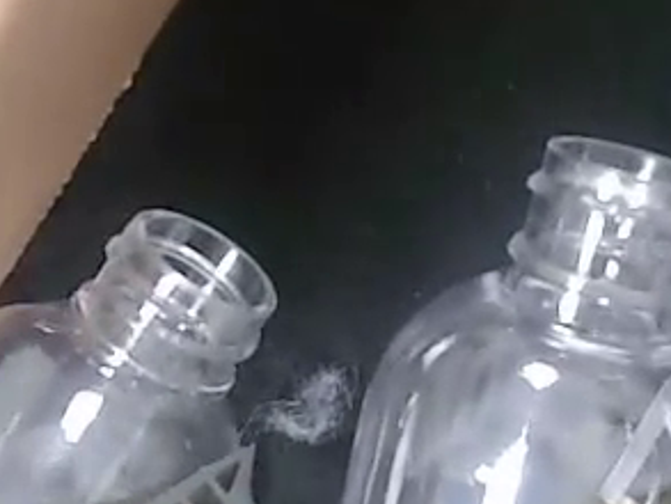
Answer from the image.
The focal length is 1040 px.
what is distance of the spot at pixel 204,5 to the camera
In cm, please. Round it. about 14 centimetres
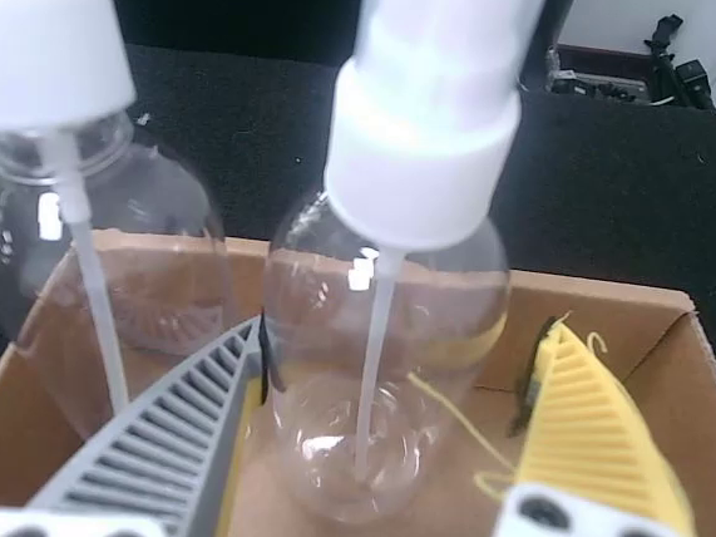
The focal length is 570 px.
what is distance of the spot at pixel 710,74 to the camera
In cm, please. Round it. about 130 centimetres
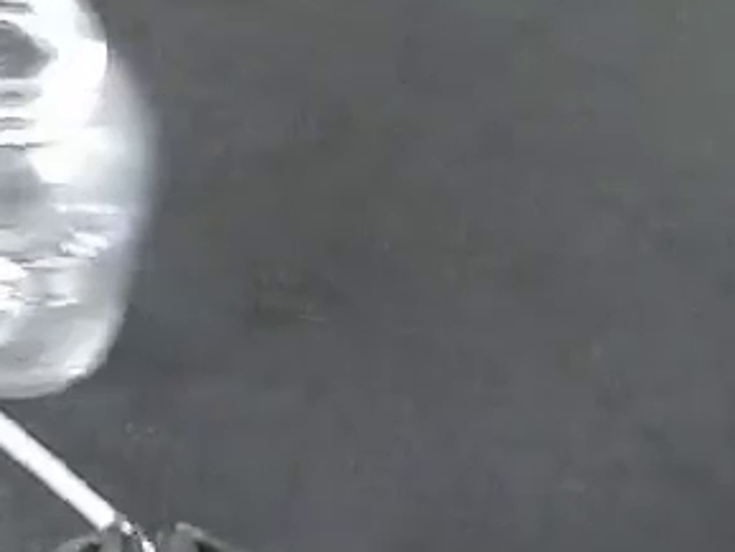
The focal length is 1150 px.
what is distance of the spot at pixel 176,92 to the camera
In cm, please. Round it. about 26 centimetres
